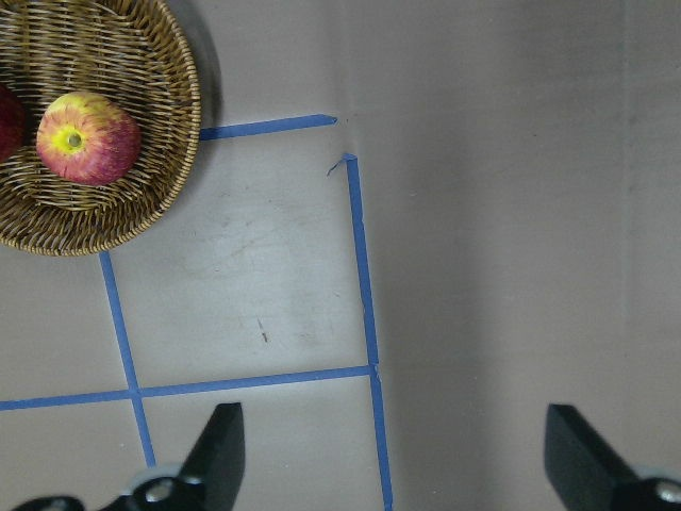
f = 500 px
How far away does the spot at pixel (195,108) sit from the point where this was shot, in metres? 0.395
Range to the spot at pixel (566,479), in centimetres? 12.1
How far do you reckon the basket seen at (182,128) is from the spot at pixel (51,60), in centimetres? 12.6
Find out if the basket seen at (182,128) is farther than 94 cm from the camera no
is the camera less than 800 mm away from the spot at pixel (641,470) yes
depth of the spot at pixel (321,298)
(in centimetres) 47.3
